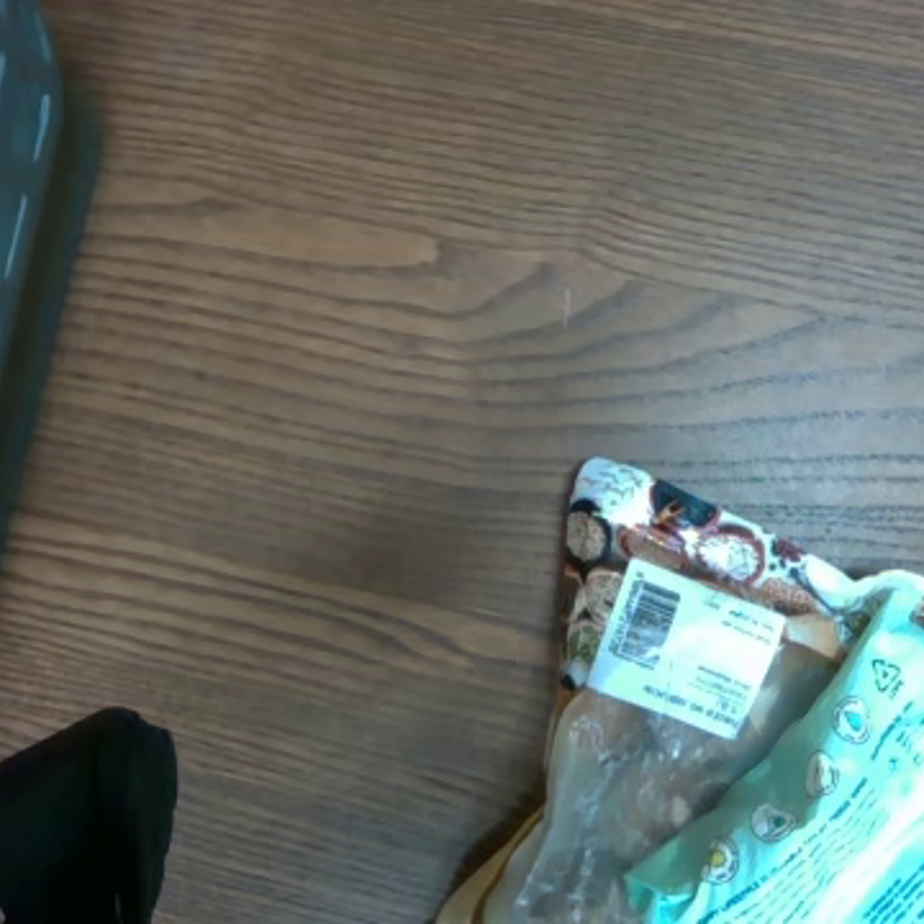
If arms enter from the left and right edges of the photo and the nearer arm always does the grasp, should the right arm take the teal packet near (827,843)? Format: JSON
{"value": "yes"}
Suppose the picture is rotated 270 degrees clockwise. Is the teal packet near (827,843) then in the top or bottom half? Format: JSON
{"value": "top"}
